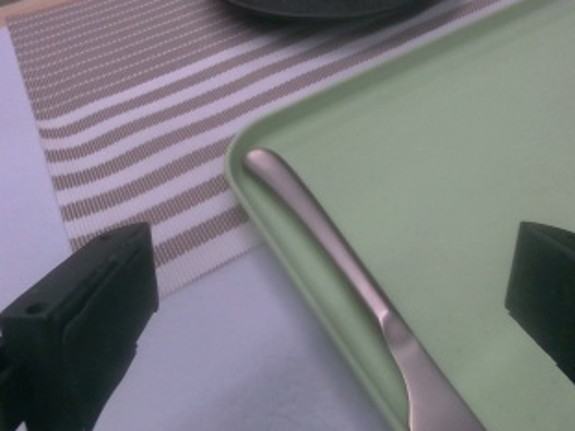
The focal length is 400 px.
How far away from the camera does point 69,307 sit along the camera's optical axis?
6.2 centimetres

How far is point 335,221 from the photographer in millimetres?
182

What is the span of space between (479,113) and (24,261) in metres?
0.239

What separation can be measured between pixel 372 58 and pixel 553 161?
4.76 inches

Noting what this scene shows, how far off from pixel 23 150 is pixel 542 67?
0.996 feet

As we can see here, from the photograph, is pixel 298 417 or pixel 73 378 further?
pixel 298 417

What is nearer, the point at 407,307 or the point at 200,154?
the point at 407,307

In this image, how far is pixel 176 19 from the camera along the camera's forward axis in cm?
30.0

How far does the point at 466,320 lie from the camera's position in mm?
153

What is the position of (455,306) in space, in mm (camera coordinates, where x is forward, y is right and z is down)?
(156, 66, 36)

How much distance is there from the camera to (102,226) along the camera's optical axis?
0.194 m

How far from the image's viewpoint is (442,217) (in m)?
0.179

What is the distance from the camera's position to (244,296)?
16.8cm

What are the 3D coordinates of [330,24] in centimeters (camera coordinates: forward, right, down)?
(27.6, 2.9, -13.2)

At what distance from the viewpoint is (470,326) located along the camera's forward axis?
152 mm

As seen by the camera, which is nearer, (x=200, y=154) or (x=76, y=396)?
(x=76, y=396)

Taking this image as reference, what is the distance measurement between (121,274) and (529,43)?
0.894ft

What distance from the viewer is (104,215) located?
19.7 centimetres

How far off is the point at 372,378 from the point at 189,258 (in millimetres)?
91

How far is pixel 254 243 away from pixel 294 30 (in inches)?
6.72

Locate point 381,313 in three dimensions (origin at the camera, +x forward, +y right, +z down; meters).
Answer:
(0.157, 0.037, 0.038)

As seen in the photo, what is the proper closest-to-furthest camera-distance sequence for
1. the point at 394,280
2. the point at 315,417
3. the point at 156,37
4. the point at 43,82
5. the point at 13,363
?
1. the point at 13,363
2. the point at 315,417
3. the point at 394,280
4. the point at 43,82
5. the point at 156,37

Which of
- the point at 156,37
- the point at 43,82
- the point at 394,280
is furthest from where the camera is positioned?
the point at 156,37
